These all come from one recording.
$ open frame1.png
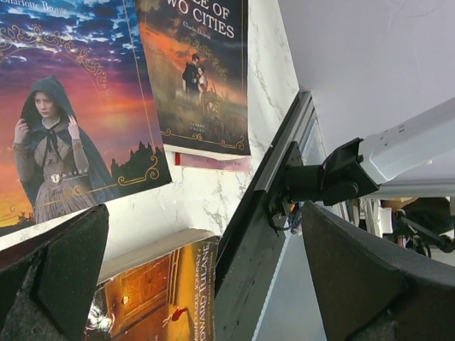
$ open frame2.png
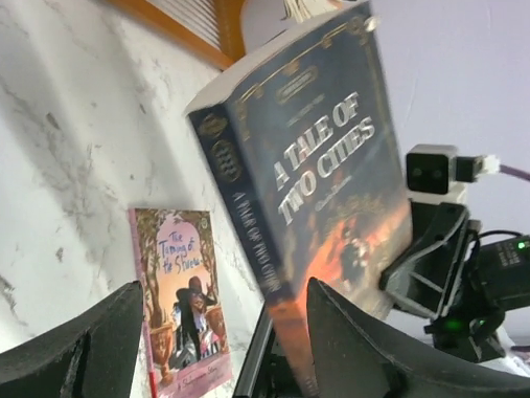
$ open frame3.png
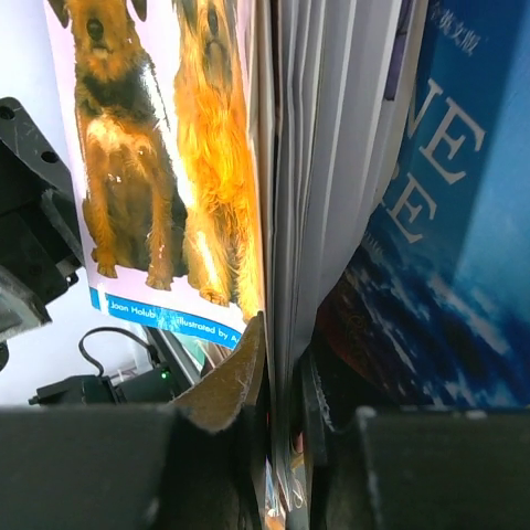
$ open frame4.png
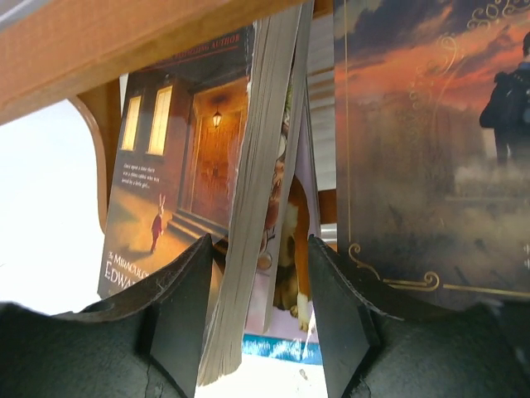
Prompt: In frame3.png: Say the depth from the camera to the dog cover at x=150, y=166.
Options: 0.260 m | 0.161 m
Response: 0.161 m

